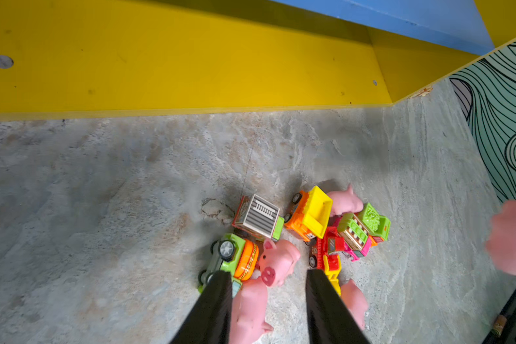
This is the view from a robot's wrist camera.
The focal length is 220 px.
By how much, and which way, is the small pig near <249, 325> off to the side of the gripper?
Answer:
About 1.4cm left, I think.
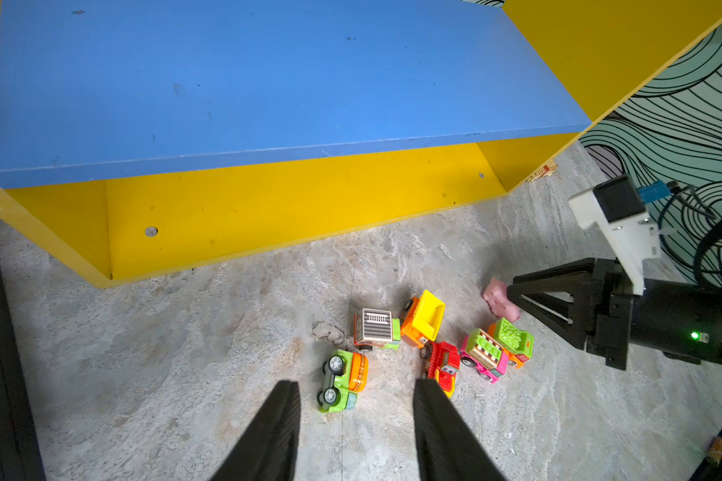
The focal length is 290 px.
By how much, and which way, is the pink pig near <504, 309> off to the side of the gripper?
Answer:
About 17.6cm right, I think.
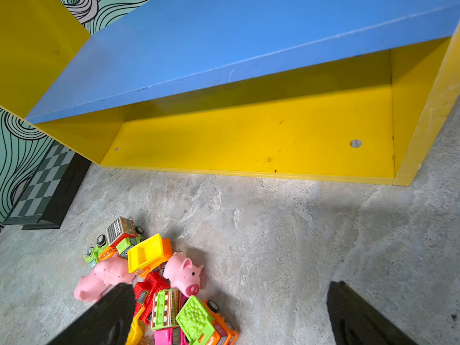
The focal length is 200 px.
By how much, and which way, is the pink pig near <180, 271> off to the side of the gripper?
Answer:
About 4.7cm left, I think.
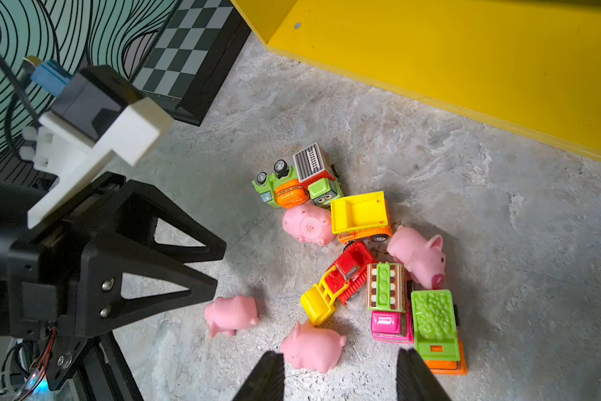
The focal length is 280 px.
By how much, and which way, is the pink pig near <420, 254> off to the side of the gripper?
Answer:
About 5.6cm right, I think.
